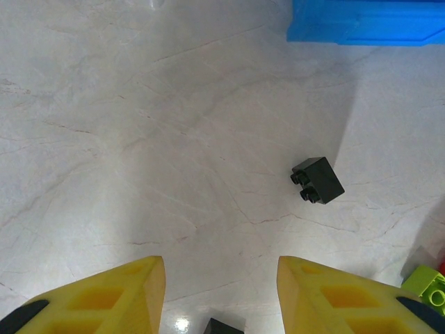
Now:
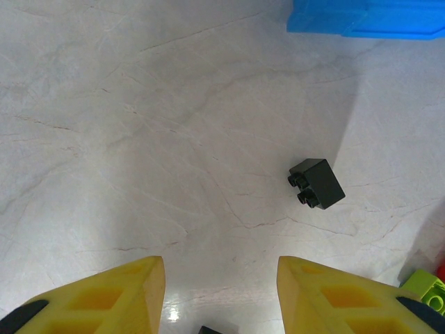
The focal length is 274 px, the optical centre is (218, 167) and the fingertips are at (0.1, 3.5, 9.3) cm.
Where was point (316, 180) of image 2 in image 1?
[316, 176]
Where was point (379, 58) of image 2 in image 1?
[375, 64]
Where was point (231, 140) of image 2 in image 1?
[237, 142]
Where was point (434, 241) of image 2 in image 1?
[435, 237]
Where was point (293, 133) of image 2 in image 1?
[295, 134]
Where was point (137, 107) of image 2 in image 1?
[150, 112]
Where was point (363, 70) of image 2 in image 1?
[360, 75]
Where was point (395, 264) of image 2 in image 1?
[398, 260]
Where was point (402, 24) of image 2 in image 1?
[394, 31]
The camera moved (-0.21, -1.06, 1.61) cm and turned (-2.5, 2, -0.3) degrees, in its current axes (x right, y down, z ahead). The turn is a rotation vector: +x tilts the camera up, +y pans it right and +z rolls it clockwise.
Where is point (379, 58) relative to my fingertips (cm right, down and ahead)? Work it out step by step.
In image 1: (375, 64)
Lens distortion: small
Corrected for the turn = (375, 64) rotated by (2.5, -2, 0.3) degrees = (366, 53)
Parallax in x = 366 - 379 = -13 px
Pixels from centre = 366 - 218 = 148 px
Depth = (focal length * move right - pixels from centre * move ahead) / parallax = (274 * (-0.21) - 148 * 1.61) / (-13) = (-57.54 - 238.28) / (-13) = -295.82 / (-13) = 22.8 cm
Right of the camera: about 13.6 cm
Down from the camera: about -9.2 cm
From the fingertips = (right, down, depth) - fingertips = (13.6, -9.2, 22.8) - (0.1, 3.5, 9.3) = (13.5, -12.7, 13.5) cm
Between the fingers? no
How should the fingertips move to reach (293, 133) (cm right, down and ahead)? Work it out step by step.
In image 1: (295, 134)
Lens distortion: small
Corrected for the turn = (295, 134) rotated by (2.5, -2, 0.3) degrees = (285, 123)
Parallax in y = 123 - 133 = -10 px
Pixels from centre = 123 - 167 = -44 px
Depth = (focal length * move down - pixels from centre * move ahead) / parallax = (274 * (-1.06) - (-44) * 1.61) / (-10) = (-290.44 - (-70.84)) / (-10) = -219.6 / (-10) = 22.0 cm
Right of the camera = (x - centre x) * depth / focal length = (293 - 218) * 22.0 / 274 = 6.0 cm
Down from the camera = (y - centre y) * depth / focal length = (133 - 167) * 22.0 / 274 = -2.7 cm
From the fingertips = (right, down, depth) - fingertips = (6.0, -2.7, 22.0) - (0.1, 3.5, 9.3) = (5.9, -6.2, 12.7) cm
Between the fingers? no
